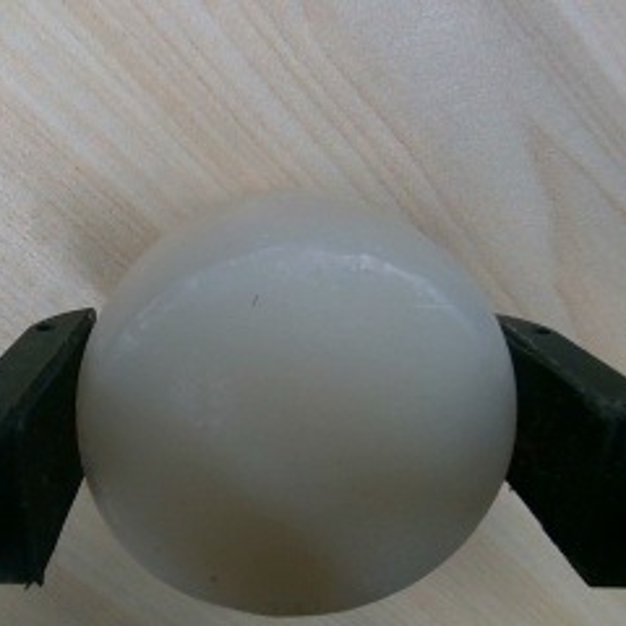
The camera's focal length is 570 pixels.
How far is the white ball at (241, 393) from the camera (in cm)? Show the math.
Actual size ≈ 6.3 cm
Endpoints: (88, 355), (508, 460)
Size in pixels = √((508 − 88)² + (460 − 355)²) = 433 px
Distance = focal length × actual size / size in pixels = 570 × 6.3 / 433 = 8.3 cm
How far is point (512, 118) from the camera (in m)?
0.116
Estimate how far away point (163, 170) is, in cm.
11.5
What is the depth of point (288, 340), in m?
0.073
